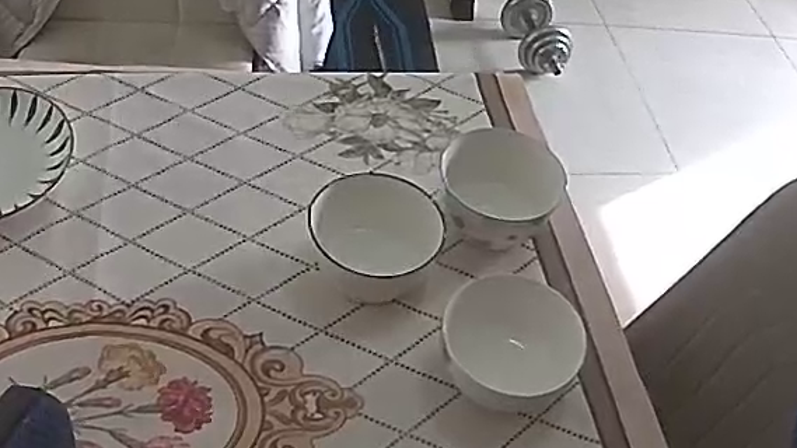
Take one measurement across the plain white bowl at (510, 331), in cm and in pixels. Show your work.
True size ≈ 11.6 cm
Edge pixels: (444, 345), (586, 345)
Size in pixels = 586 − 444 = 142 px
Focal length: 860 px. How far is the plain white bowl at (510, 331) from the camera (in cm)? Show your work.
Depth = focal length × true size / size in pixels = 860 × 11.6 / 142 = 70.3 cm
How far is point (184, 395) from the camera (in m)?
0.631
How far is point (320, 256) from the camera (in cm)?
69.4
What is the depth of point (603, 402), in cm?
68.8
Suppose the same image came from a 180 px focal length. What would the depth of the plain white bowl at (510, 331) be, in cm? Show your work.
Depth = focal length × true size / size in pixels = 180 × 11.6 / 142 = 14.7 cm
